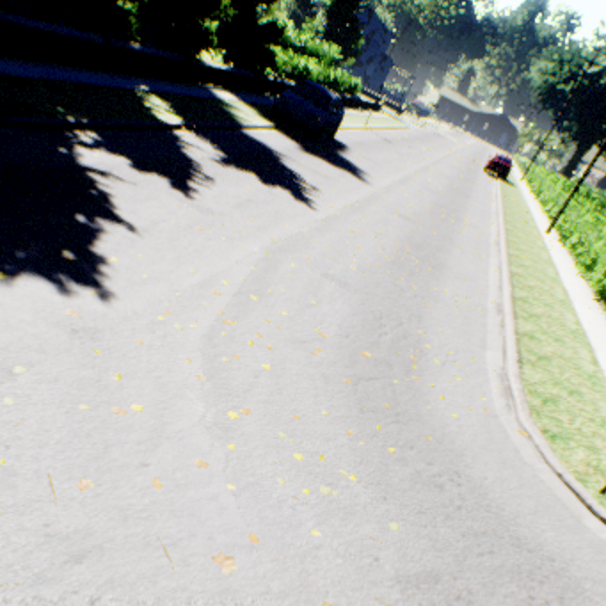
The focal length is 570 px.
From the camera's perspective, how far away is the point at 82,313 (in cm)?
559

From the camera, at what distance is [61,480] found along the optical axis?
366 centimetres

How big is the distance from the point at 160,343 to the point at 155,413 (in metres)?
1.13

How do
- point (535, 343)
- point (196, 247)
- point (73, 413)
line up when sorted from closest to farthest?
1. point (73, 413)
2. point (196, 247)
3. point (535, 343)

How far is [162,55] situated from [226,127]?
13.0 ft

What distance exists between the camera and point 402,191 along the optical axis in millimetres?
21115

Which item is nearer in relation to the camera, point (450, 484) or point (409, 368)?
point (450, 484)

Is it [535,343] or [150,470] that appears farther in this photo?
[535,343]

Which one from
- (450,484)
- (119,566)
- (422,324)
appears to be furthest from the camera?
(422,324)

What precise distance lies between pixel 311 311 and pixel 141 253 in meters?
2.37

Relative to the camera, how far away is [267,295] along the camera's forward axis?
7.82 m

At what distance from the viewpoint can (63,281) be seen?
5.98m

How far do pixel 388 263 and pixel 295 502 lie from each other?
805 centimetres

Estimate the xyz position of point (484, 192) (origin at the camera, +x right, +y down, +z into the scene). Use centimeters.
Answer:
(1026, -593, 3352)

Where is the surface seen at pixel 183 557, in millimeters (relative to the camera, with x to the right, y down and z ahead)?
(-772, 1653, 3473)

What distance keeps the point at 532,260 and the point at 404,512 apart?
16.2 meters

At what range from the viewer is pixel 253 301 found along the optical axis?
7.47 meters

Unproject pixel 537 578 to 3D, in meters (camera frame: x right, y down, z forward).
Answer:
(2.07, 2.44, 4.68)

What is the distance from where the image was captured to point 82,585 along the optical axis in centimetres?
304

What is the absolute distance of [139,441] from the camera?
4285 millimetres

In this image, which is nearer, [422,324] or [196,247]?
[196,247]

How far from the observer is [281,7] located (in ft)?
276

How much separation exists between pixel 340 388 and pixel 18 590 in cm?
401
